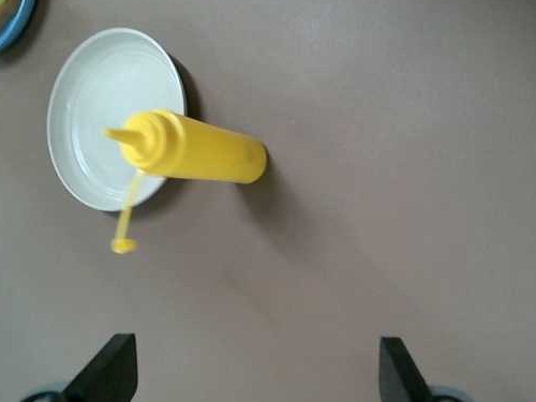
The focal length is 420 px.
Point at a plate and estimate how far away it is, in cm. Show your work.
Location: (120, 74)
Edge pixels: (62, 181), (155, 42)
Size in pixels = sqrt((155 - 62)^2 + (181 - 42)^2) = 167 px
True size: about 18.9 cm
Distance = focal length * true size / size in pixels = 420 * 18.9 / 167 = 47.5 cm
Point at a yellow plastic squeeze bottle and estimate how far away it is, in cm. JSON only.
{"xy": [165, 144], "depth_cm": 27.0}
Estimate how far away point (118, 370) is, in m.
0.13
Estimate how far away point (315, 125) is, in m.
0.38
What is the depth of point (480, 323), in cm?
32.2
